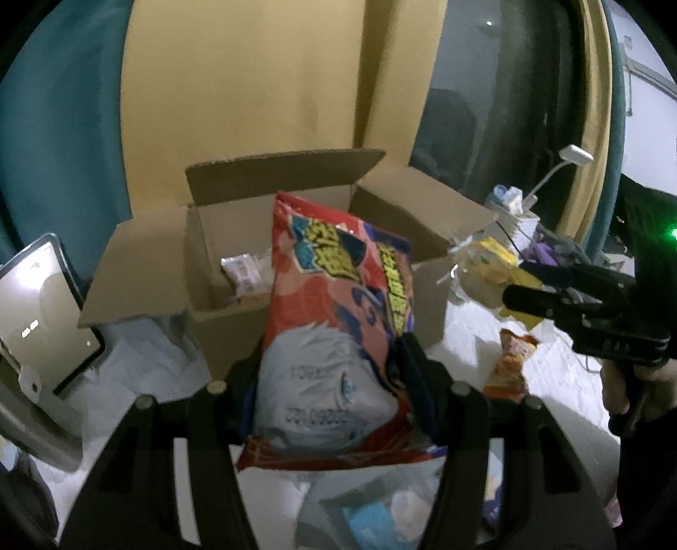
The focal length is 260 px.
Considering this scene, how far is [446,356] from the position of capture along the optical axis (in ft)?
0.994

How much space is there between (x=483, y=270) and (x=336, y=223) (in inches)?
4.65

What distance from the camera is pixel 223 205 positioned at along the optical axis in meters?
0.342

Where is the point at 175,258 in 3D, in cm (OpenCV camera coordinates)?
(-15.3, -1.5, 21.2)

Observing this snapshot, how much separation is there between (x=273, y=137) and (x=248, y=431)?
348 millimetres

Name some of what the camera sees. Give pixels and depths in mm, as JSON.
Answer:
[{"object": "red snack bag", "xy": [338, 304], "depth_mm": 104}]

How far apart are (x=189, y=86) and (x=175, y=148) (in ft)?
0.266

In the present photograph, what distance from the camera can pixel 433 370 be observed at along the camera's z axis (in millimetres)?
88

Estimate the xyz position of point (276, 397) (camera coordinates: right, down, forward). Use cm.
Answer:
(-2.0, 4.0, 7.6)

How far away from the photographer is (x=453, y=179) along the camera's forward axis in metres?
0.783

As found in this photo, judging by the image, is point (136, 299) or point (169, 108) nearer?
point (136, 299)

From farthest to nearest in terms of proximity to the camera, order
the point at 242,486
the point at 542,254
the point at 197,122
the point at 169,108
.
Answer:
the point at 542,254 > the point at 197,122 > the point at 169,108 > the point at 242,486

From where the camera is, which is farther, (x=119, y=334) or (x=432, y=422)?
(x=119, y=334)

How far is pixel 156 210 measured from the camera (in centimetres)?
28.6

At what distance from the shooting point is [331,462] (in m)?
0.070

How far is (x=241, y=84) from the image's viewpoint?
242mm

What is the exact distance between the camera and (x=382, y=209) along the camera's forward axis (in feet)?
1.235

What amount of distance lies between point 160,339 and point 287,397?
0.283 meters
